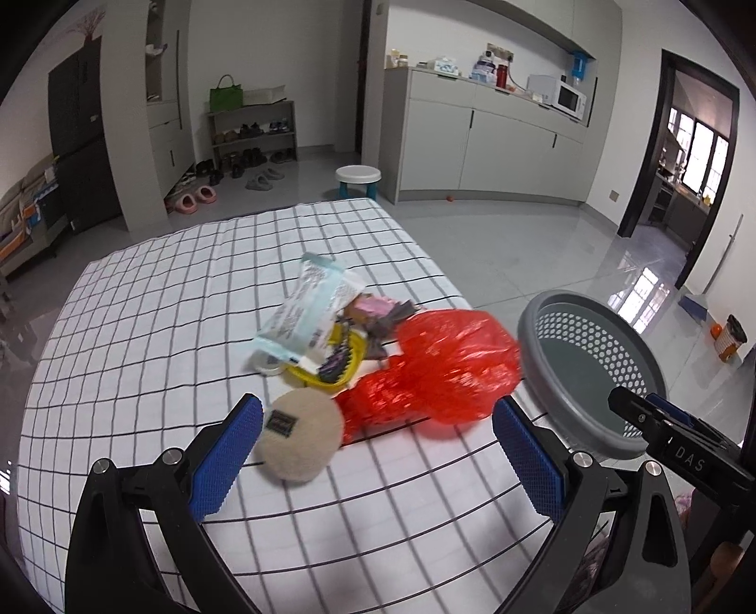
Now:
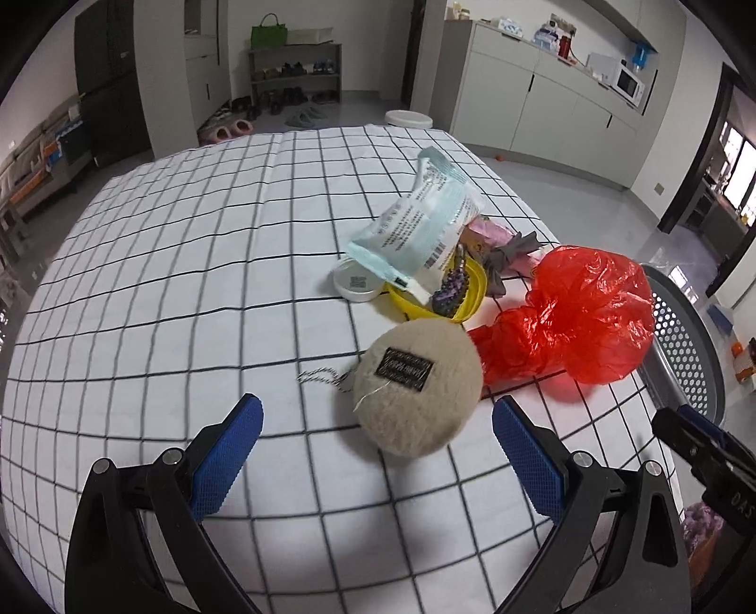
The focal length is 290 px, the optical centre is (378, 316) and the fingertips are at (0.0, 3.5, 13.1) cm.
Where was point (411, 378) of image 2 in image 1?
[283, 429]
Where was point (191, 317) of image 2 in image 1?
[161, 392]
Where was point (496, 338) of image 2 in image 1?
[353, 398]
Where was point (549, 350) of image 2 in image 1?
[391, 405]
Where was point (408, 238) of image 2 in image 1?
[293, 329]
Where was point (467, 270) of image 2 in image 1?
[351, 342]
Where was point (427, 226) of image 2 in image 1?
[307, 318]
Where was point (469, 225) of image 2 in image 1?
[351, 305]
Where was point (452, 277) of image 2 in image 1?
[335, 351]
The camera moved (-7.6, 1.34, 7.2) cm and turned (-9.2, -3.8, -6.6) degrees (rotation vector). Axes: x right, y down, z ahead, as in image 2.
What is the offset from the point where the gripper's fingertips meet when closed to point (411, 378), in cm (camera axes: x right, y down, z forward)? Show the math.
Same point in image 1: (283, 429)
Lens distortion: too large to triangulate
Estimated depth ≈ 12.9 cm
Right of the camera = (x - centre x) * depth / focal length = (411 - 378) * 12.9 / 290 = 1.5 cm
Down from the camera = (y - centre y) * depth / focal length = (378 - 316) * 12.9 / 290 = 2.8 cm
Offset = (right, down, depth) - fingertips = (1.5, 2.8, 12.9) - (0.0, 3.5, 13.1) = (1.5, -0.7, -0.2) cm
Would the fingertips close on that exact spot? yes
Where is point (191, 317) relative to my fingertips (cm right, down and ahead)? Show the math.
Same point in image 1: (161, 392)
Lens distortion: too large to triangulate
Estimated depth ≈ 18.3 cm
Right of the camera ≈ -13.9 cm
Down from the camera ≈ 0.1 cm
Offset = (right, down, depth) - fingertips = (-13.9, 0.1, 18.3) - (0.0, 3.5, 13.1) = (-13.9, -3.4, 5.2) cm
Would the fingertips close on that exact spot? no
